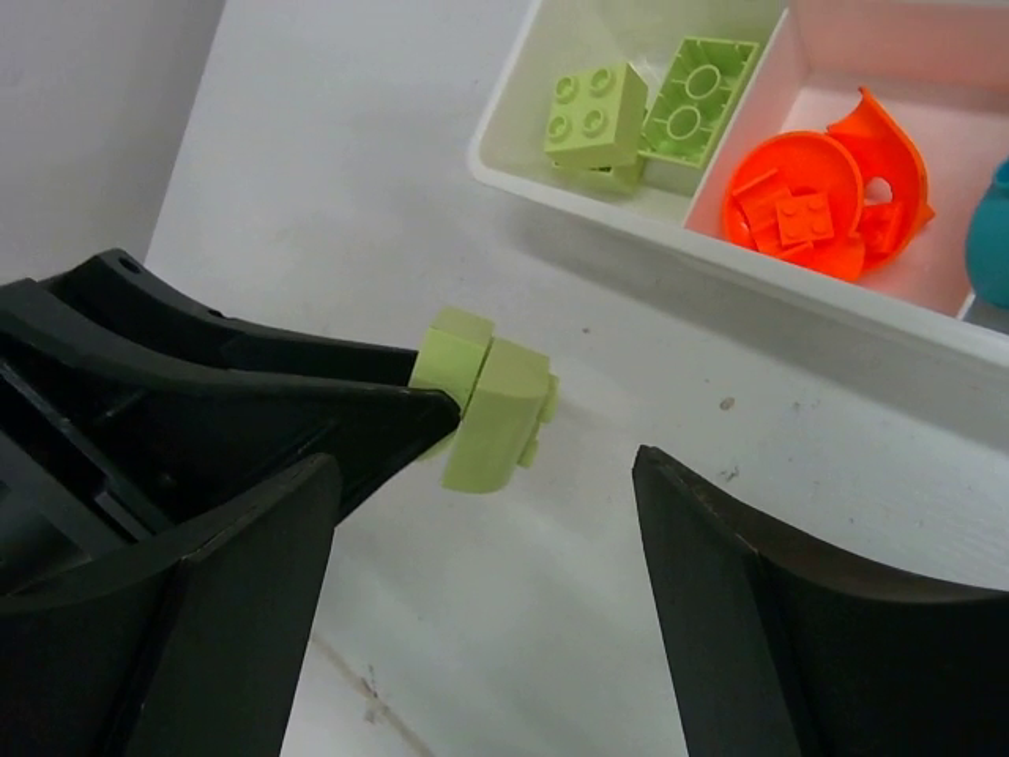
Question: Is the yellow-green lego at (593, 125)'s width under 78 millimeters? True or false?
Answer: true

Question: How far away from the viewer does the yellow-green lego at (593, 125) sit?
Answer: 22.9 centimeters, roughly.

